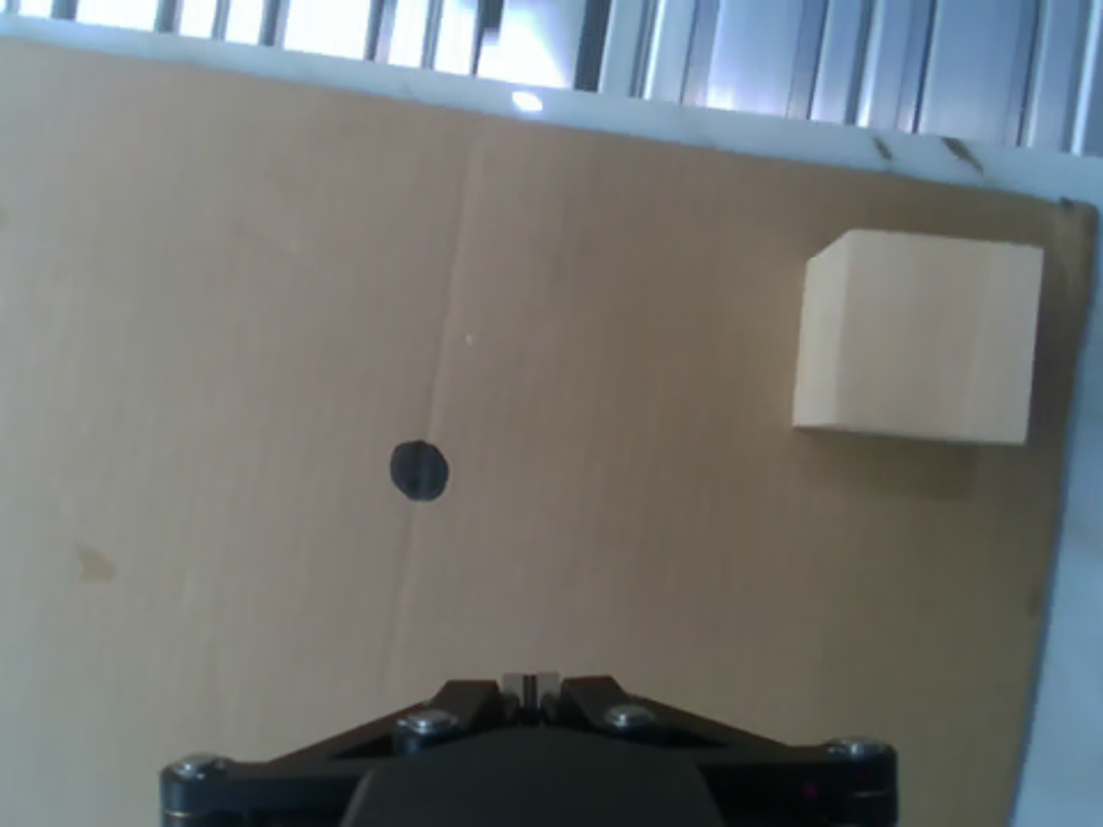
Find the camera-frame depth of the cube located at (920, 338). Along the camera's viewing axis, the cube located at (920, 338) is 31.5 cm out.
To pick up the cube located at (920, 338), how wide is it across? The cube located at (920, 338) measures 7.6 cm across.
